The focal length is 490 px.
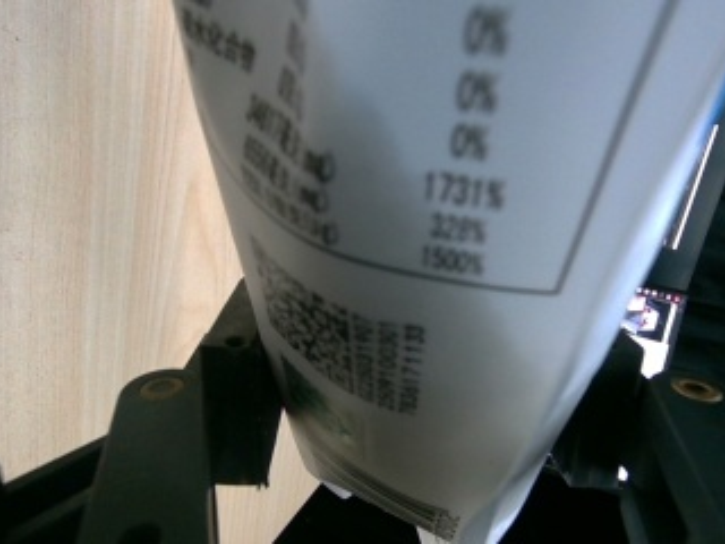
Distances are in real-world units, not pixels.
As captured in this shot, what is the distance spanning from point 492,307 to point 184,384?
45 millimetres

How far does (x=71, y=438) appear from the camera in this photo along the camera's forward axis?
18.6 centimetres

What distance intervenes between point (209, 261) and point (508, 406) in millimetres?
203

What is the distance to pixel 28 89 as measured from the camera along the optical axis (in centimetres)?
14.2

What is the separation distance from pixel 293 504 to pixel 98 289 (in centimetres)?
31.8

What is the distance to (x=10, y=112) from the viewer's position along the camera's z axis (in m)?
0.14

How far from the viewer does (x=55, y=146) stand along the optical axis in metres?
0.15

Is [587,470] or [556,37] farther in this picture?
[587,470]

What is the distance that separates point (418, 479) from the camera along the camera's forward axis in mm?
77

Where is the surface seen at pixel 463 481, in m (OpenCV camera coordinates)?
(0.015, 0.032, 0.075)

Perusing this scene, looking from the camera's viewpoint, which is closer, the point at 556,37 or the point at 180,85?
the point at 556,37

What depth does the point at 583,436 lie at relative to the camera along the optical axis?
0.261ft

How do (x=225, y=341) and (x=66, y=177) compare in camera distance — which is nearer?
(x=225, y=341)

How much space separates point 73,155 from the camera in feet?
0.53

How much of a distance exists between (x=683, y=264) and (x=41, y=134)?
1.65 m

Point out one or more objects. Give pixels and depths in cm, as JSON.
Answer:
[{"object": "pouch", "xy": [418, 227], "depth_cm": 4.7}]

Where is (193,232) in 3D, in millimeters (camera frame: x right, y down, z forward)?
(-77, -18, 224)

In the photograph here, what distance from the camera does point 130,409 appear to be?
0.212ft
